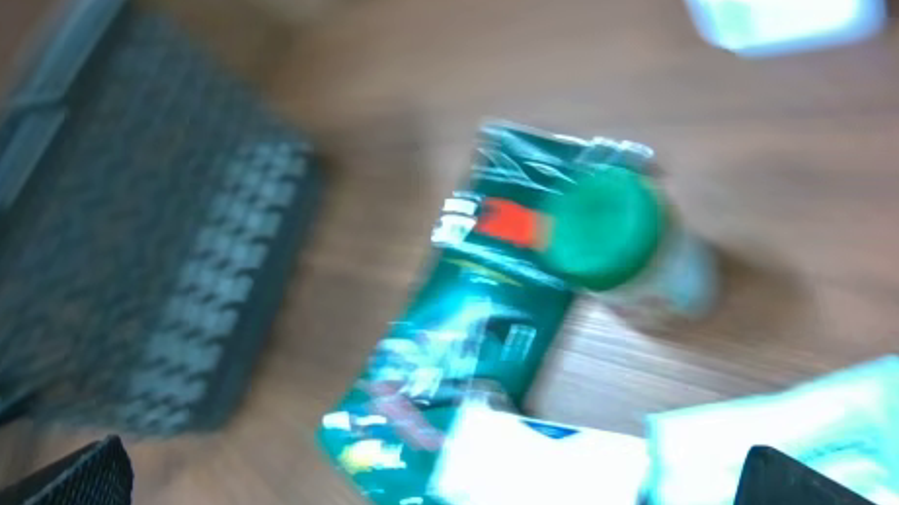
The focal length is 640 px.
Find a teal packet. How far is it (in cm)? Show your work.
Location: (470, 334)
Endpoints: (377, 504), (556, 138)
Size in the image = sqrt((556 - 377)^2 + (504 - 138)^2) = 407 px
Physical size: about 28.9 cm
Distance from the camera = focal length * physical size / size in the image = 640 * 28.9 / 407 = 45.4 cm
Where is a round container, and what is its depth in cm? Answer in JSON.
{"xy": [623, 250], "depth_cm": 31.0}
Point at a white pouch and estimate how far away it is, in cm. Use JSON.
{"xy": [849, 422], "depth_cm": 26.0}
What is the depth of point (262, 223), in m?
0.646
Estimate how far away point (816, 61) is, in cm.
38.0
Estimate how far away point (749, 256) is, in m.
0.354
